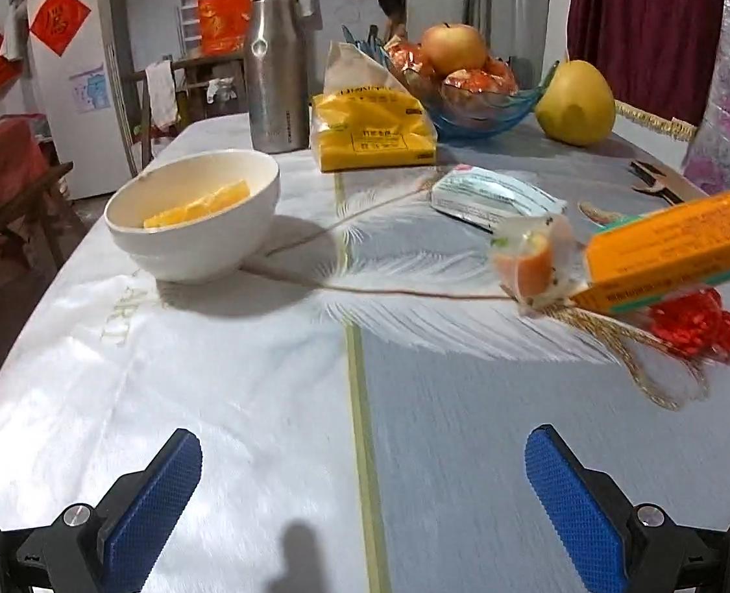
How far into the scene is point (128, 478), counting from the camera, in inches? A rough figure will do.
About 3in.
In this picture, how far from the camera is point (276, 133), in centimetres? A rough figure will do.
About 40cm.
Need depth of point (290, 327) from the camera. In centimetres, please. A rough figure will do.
It's roughly 20cm from the lens.
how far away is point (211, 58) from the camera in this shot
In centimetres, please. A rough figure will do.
Roughly 163cm from the viewpoint.
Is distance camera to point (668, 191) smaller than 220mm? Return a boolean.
false
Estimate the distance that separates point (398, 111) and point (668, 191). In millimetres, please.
Estimated: 319mm.
